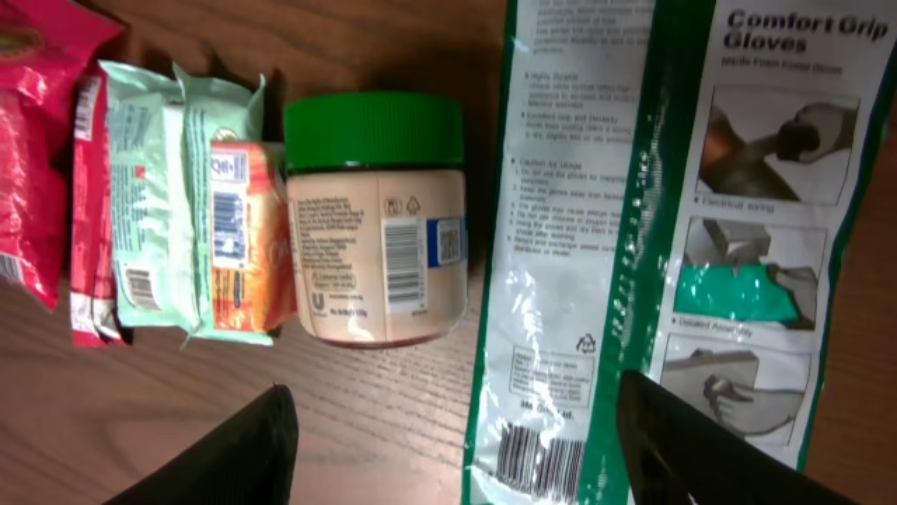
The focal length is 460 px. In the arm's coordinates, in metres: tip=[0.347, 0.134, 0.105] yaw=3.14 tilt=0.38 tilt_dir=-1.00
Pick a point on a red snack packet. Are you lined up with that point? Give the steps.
Red snack packet: pixel (53, 34)
Spot straight below the gripper: (496, 304)
Offset right in the image ~ -0.211 m
Offset up in the image ~ 0.124 m
Image right, in the arm's axes = (cos(yaw), sin(yaw)) = (cos(3.14), sin(3.14)) = (-1.000, 0.002)
Image up, in the arm's axes = (-sin(yaw), cos(yaw)) = (-0.002, -1.000)
Move = offset right * image right + offset up * image up = -0.211 * (-1.000, 0.002) + 0.124 * (-0.002, -1.000) = (0.211, -0.124) m
Target = tip + move = (0.347, 0.134) + (0.211, -0.124) = (0.558, 0.010) m
Length of the move = sqrt(0.211**2 + (-0.124)**2) = 0.245 m
Lined up (within 0.02 m)? 0.245 >= 0.02, so no
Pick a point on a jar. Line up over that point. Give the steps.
Jar: pixel (374, 142)
Spot straight below the gripper: (496, 304)
Offset right in the image ~ -0.034 m
Offset up in the image ~ 0.063 m
Image right, in the arm's axes = (cos(yaw), sin(yaw)) = (cos(3.14), sin(3.14)) = (-1.000, 0.002)
Image up, in the arm's axes = (-sin(yaw), cos(yaw)) = (-0.002, -1.000)
Move = offset right * image right + offset up * image up = -0.034 * (-1.000, 0.002) + 0.063 * (-0.002, -1.000) = (0.034, -0.063) m
Target = tip + move = (0.347, 0.134) + (0.034, -0.063) = (0.381, 0.071) m
Length of the move = sqrt(0.034**2 + (-0.063)**2) = 0.072 m
Lined up before the move (within 0.02 m)? 0.072 >= 0.02, so no
